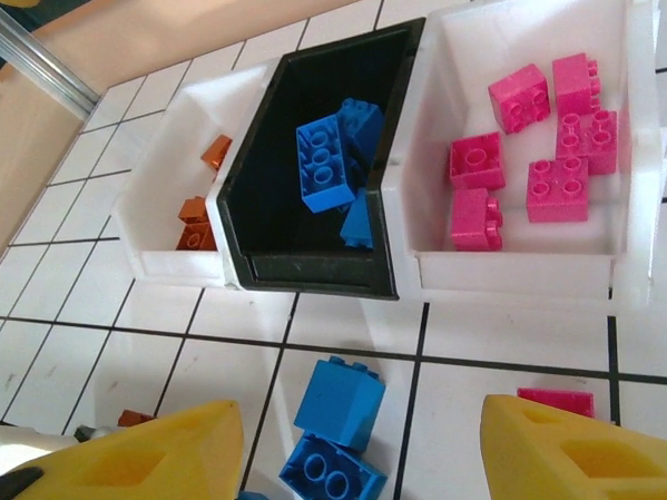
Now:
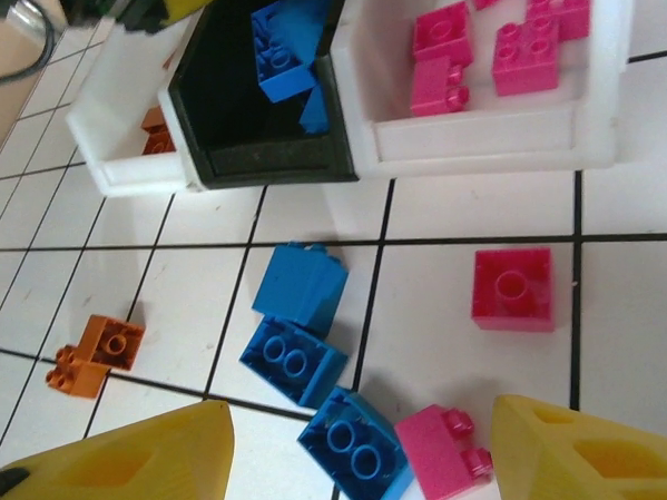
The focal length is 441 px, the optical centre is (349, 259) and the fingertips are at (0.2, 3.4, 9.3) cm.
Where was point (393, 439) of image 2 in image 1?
out of view
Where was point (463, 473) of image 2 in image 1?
out of view
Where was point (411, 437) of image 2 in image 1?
out of view
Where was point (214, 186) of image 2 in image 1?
[252, 288]
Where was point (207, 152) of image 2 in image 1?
[249, 257]
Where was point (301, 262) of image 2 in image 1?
[343, 380]
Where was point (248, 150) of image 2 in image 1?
[290, 260]
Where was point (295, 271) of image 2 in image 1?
[338, 389]
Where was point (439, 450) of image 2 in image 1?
out of view
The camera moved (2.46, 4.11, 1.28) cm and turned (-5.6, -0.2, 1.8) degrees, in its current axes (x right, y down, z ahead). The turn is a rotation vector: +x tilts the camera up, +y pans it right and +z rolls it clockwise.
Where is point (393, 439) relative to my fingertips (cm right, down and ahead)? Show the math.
Same point in image 1: out of view, so can't triangulate
Depth by eye ≈ 18.1 cm
Right of the camera = (x - centre x) · depth / focal length = (393 - 349) · 18.1 / 441 = 1.8 cm
Down from the camera = (y - centre y) · depth / focal length = (439 - 259) · 18.1 / 441 = 7.4 cm
Offset = (right, down, depth) - fingertips = (1.8, 7.4, 18.1) - (0.2, 3.4, 9.3) = (1.6, 4.0, 8.8) cm
Would closing now pinch that exact spot? no
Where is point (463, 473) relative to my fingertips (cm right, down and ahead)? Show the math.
Same point in image 1: out of view, so can't triangulate
Depth by eye ≈ 15.8 cm
Right of the camera = (x - centre x) · depth / focal length = (463 - 349) · 15.8 / 441 = 4.1 cm
Down from the camera = (y - centre y) · depth / focal length = (473 - 259) · 15.8 / 441 = 7.7 cm
Offset = (right, down, depth) - fingertips = (4.1, 7.7, 15.8) - (0.2, 3.4, 9.3) = (3.9, 4.3, 6.5) cm
Would closing now pinch that exact spot? no
